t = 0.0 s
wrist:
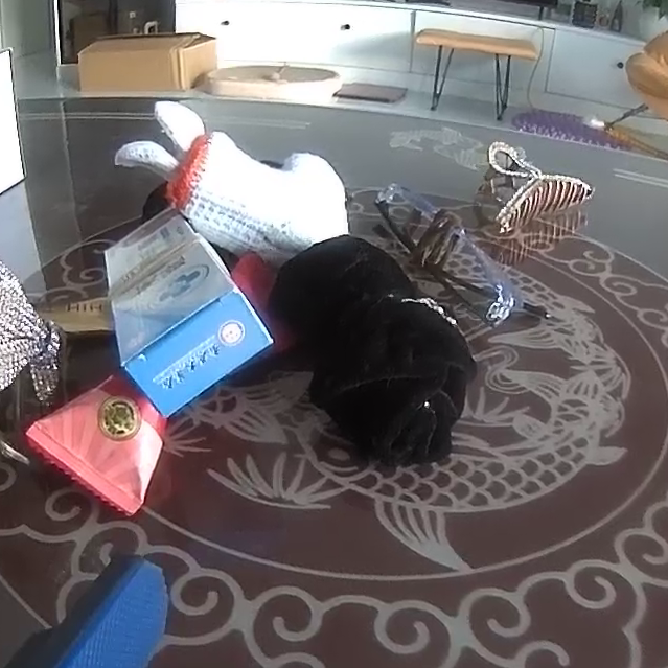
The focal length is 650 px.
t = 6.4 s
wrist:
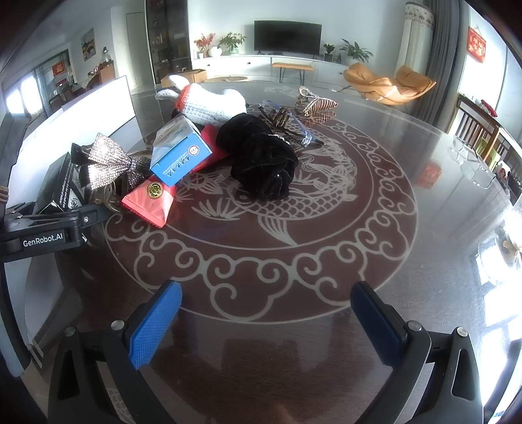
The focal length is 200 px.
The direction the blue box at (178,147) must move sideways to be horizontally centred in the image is right.
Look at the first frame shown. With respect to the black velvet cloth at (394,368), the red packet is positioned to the left in the frame.
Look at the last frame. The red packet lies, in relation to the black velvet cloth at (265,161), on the left side of it in the image.
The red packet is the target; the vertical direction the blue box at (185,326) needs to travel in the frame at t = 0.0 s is down.
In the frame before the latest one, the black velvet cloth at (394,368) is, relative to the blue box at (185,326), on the right.
